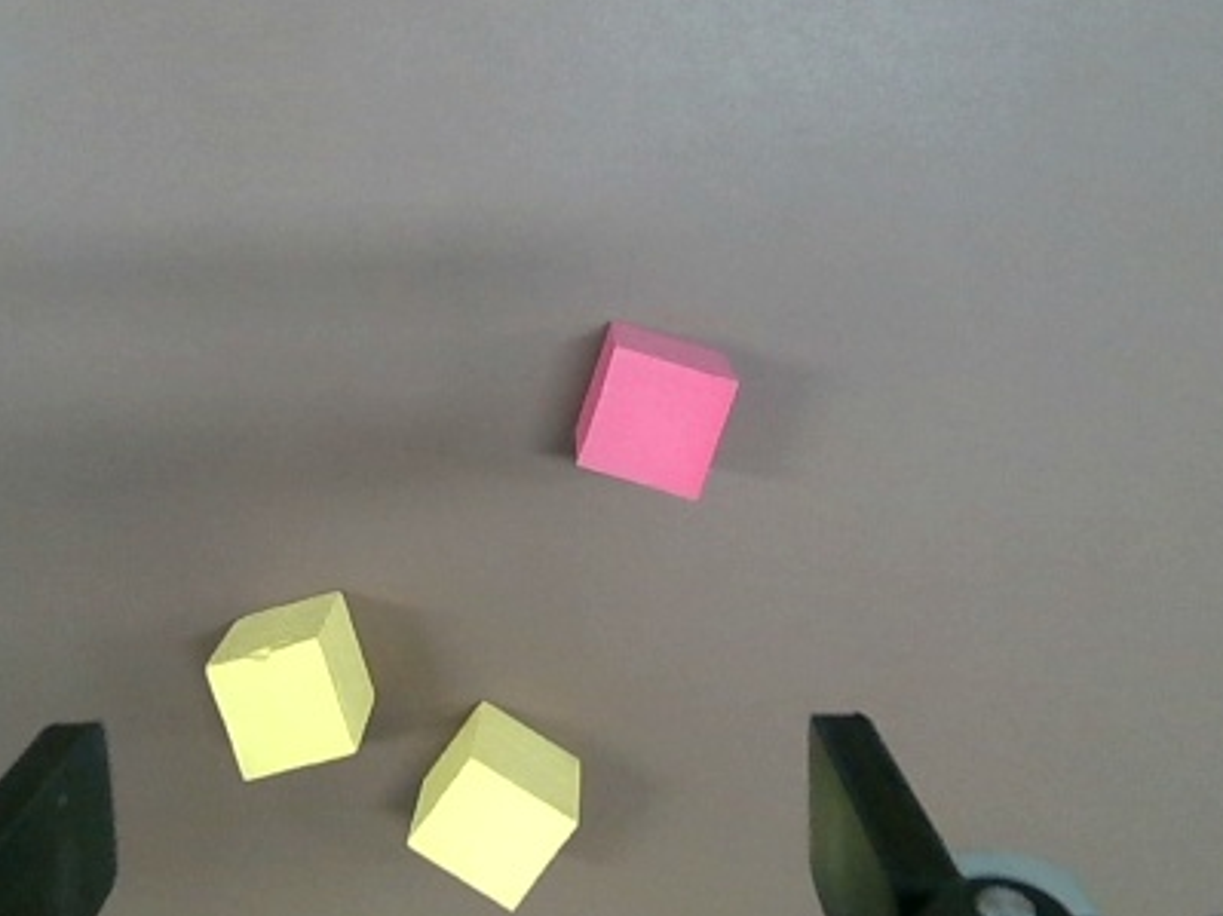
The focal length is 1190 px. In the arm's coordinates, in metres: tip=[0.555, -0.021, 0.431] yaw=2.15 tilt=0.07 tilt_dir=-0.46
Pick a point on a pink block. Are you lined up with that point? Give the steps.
Pink block: at (666, 390)
Going straight down, the gripper lands at: (564, 292)
Error right in the picture: about 0.048 m
Error up in the picture: about -0.036 m
Picture right, in the arm's axes = (cos(yaw), sin(yaw)) = (cos(2.15), sin(2.15)) = (-0.547, 0.837)
Picture up, in the arm's axes = (-sin(yaw), cos(yaw)) = (-0.837, -0.547)
Move = error right * picture right + error up * picture up = 0.048 * (-0.547, 0.837) + (-0.036) * (-0.837, -0.547) = (0.004, 0.060) m
Target = tip + move = (0.555, -0.021) + (0.004, 0.060) = (0.559, 0.039) m
Distance to move = sqrt(0.004^2 + 0.060^2) = 0.060 m
Lined up (within 0.02 m)? 0.060 >= 0.02, so no
